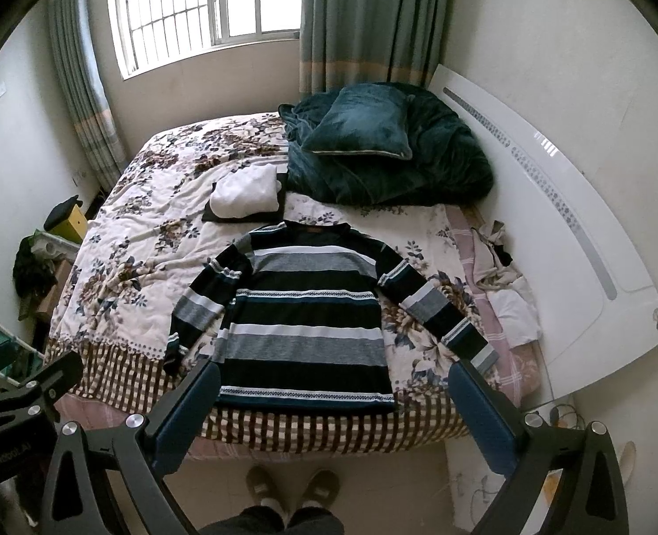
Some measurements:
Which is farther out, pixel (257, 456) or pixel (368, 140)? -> pixel (368, 140)
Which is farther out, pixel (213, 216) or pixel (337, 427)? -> pixel (213, 216)
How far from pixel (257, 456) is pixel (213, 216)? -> 80.1 centimeters
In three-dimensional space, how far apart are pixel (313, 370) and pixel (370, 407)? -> 16.2 centimeters
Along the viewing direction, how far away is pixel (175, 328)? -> 65.0 centimeters
